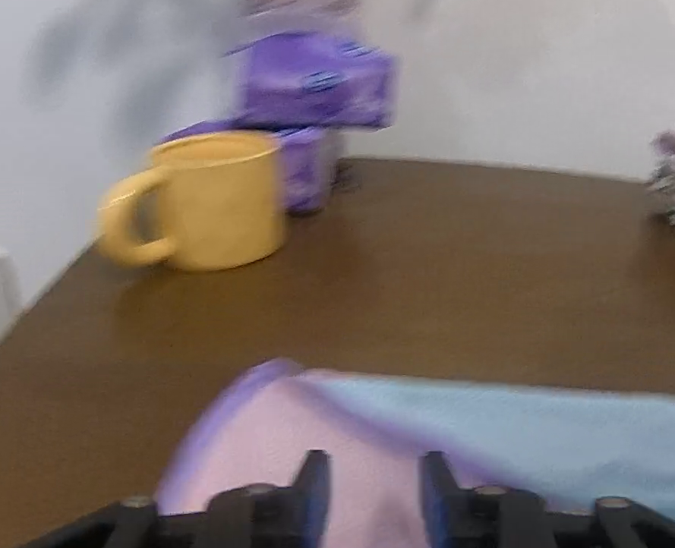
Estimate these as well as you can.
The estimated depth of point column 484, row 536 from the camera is 3.6 inches.
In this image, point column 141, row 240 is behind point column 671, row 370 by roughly 4.6 inches.
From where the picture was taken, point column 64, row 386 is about 10.6 inches away.
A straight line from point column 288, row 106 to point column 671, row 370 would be 13.4 inches long.
